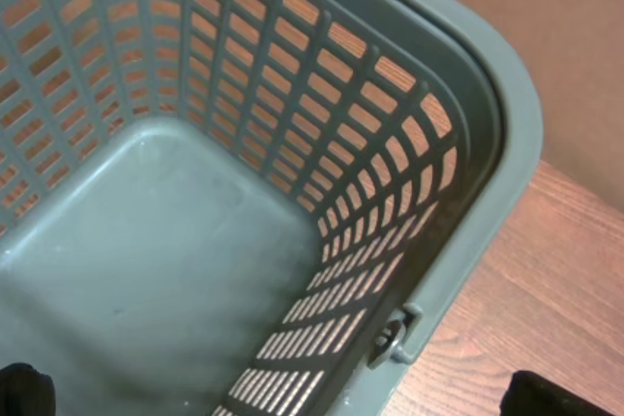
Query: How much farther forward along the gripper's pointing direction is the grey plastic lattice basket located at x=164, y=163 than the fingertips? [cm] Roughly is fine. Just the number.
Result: 37
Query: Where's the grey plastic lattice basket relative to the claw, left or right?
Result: left
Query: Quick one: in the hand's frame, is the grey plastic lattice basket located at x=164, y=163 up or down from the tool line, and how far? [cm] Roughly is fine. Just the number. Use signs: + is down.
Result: 8
